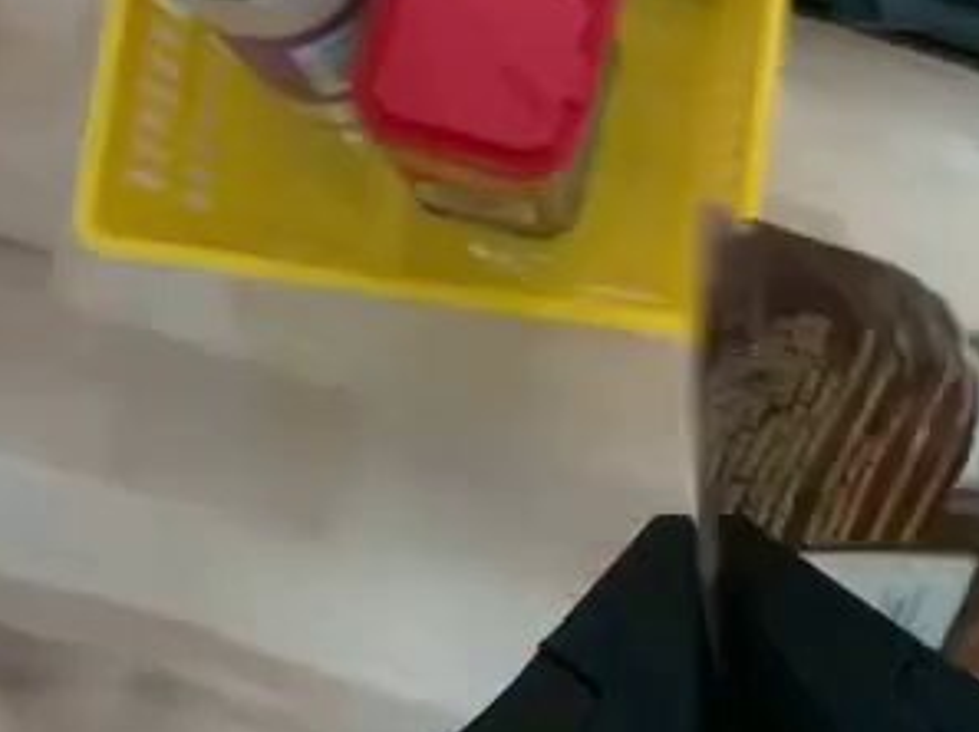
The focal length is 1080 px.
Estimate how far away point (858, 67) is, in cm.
30.4
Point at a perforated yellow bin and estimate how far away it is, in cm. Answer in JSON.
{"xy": [225, 186], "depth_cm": 28.7}
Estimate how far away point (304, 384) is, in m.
0.30
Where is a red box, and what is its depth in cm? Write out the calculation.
Position in the image: (489, 31)
Edges: (373, 9), (608, 61)
Size in the image = sqrt((608 - 373)**2 + (61 - 9)**2) = 241 px
Real size ~ 4.8 cm
Depth = focal length * real size / size in the image = 1080 * 4.8 / 241 = 21.5 cm
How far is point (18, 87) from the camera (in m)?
0.30
